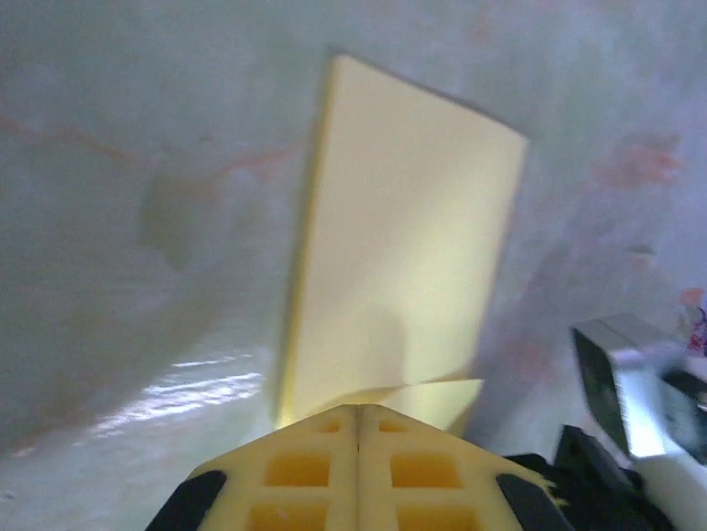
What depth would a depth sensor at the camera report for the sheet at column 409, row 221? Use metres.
0.144

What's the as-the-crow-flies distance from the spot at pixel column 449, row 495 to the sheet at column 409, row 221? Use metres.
0.096

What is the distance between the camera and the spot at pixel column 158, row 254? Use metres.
0.093

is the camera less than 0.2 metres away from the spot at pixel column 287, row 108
Yes

